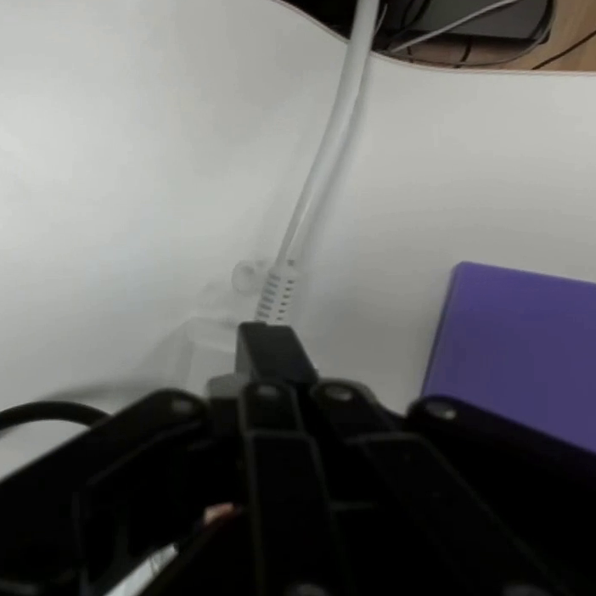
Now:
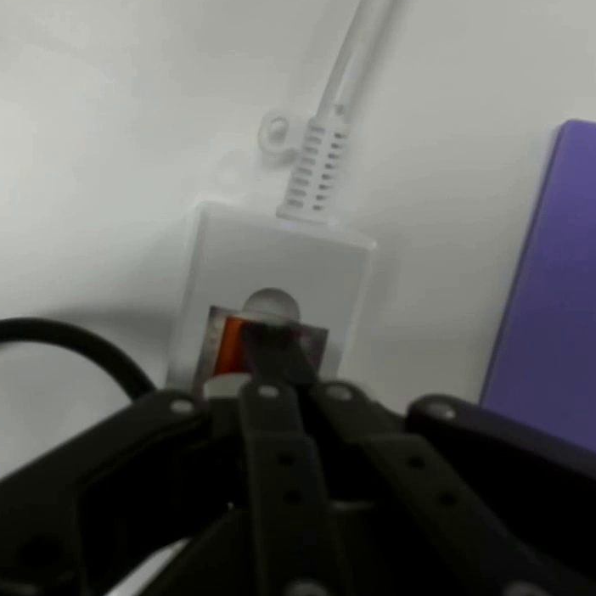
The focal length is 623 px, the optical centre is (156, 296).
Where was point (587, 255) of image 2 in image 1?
[481, 359]
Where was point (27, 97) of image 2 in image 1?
[58, 241]
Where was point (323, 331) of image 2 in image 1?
hidden
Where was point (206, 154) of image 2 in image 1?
[193, 283]
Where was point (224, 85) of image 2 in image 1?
[206, 233]
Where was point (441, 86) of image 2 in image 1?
[368, 234]
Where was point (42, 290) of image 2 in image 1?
[68, 384]
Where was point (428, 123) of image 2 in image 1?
[358, 261]
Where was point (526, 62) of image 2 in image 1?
[430, 218]
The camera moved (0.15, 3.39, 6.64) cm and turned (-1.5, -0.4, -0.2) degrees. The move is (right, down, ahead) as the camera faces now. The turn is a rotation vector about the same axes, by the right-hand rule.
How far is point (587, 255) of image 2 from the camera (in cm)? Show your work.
Same point in image 1: (481, 359)
Lens distortion: small
Without the rotation = (481, 359) rotated by (1.5, 0.4, 0.2) degrees = (486, 344)
Disparity in x = 486 - 587 = -101 px
Pixels from centre = 486 - 156 = 330 px
Depth = (focal length * move right - pixels from centre * move ahead) / disparity = (623 * 0.15 - 330 * 6.64) / (-101) = (93.45 - 2191.2) / (-101) = -2097.75 / (-101) = 20.8 cm
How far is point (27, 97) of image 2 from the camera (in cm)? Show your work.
Same point in image 1: (58, 241)
Lens distortion: small
Without the rotation = (58, 241) rotated by (1.5, 0.4, 0.2) degrees = (62, 224)
Disparity in y = 224 - 97 = 127 px
Pixels from centre = 224 - 296 = -72 px
Depth = (focal length * move down - pixels from centre * move ahead) / disparity = (623 * 3.39 - (-72) * 6.64) / 127 = (2111.97 - (-478.08)) / 127 = 2590.05 / 127 = 20.4 cm
